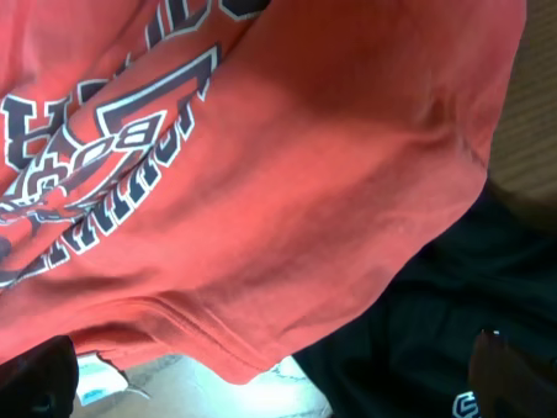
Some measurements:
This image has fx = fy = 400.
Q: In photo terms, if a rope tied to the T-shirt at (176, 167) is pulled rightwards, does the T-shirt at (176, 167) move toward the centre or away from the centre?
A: Toward the centre
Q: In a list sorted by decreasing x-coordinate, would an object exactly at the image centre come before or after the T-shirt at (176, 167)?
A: Before
